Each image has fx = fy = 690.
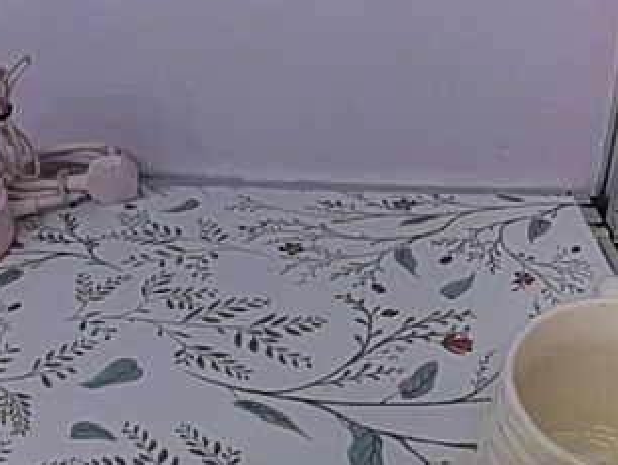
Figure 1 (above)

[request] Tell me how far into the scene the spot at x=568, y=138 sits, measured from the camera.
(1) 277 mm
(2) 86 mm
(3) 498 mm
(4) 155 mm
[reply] 3
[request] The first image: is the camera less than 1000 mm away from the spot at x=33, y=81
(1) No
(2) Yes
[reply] 2
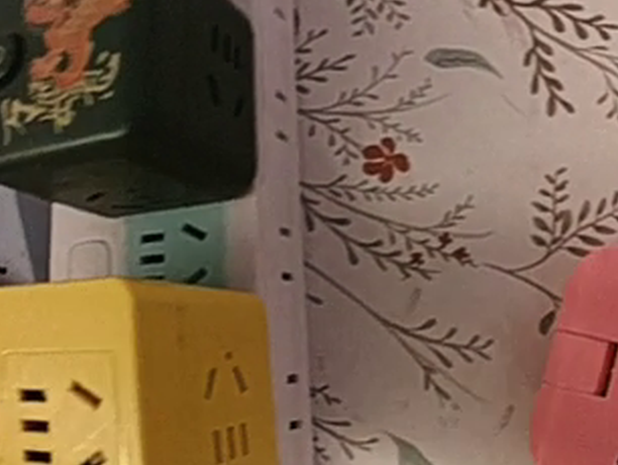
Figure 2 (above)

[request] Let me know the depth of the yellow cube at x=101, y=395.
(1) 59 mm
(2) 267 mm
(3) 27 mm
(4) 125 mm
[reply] 4
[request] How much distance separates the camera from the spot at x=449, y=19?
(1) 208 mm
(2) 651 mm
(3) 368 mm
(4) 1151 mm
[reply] 1
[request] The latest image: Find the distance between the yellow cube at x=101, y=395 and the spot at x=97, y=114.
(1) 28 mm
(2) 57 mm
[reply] 2
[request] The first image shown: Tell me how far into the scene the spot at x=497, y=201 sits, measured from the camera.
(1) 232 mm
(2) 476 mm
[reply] 2
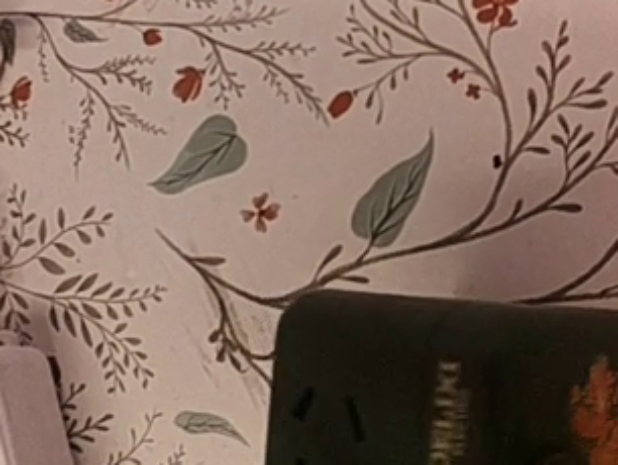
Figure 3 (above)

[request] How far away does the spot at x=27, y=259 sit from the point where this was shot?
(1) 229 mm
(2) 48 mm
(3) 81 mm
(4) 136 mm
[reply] 1
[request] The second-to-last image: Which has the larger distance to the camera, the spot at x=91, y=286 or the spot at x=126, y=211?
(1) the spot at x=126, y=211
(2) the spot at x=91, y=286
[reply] 1
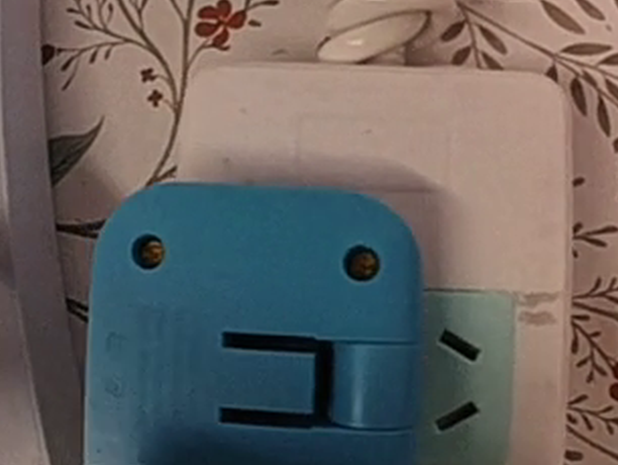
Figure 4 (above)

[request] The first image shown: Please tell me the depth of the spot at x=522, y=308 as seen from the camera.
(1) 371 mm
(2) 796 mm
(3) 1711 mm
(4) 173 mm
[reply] 1
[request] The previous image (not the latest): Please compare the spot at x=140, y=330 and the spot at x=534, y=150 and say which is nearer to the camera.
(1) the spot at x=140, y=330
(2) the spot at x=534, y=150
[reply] 2
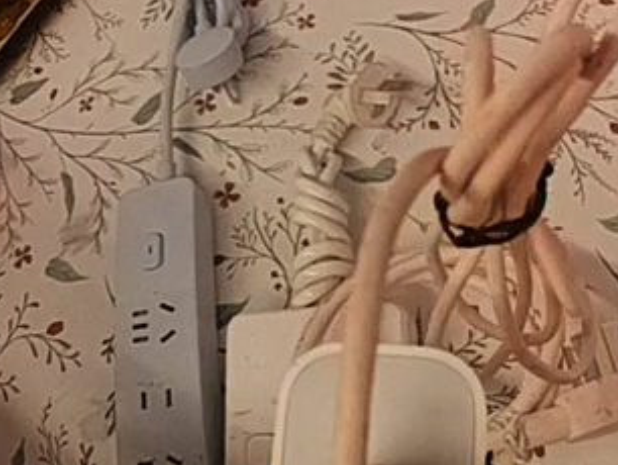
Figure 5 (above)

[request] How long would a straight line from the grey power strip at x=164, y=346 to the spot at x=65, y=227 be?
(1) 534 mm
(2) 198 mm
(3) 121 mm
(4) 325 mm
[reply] 3
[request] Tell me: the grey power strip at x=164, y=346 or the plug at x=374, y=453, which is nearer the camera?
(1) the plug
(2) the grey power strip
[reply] 1
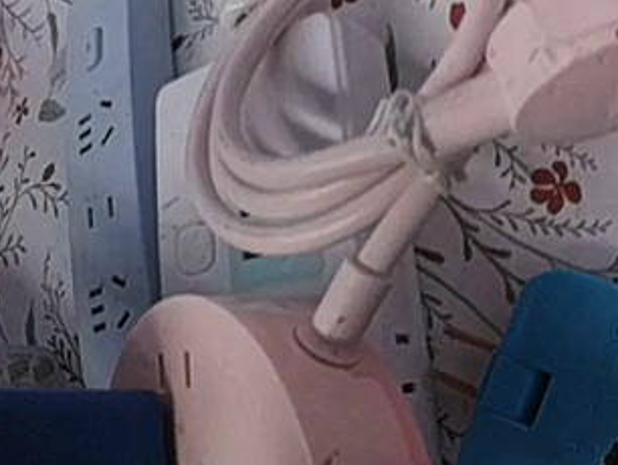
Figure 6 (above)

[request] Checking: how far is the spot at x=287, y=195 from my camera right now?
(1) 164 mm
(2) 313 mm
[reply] 1
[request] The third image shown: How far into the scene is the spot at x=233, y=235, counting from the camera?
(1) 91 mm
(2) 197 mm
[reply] 2
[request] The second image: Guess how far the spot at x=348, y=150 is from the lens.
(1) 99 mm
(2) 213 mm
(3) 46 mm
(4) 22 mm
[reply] 2
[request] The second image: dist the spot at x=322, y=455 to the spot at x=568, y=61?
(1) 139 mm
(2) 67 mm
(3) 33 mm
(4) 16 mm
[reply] 1
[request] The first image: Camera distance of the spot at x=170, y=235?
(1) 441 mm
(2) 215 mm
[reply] 1
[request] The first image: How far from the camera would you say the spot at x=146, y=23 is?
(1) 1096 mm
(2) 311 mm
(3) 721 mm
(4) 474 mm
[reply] 4
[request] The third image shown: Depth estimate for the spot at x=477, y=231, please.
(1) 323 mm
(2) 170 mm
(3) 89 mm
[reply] 2
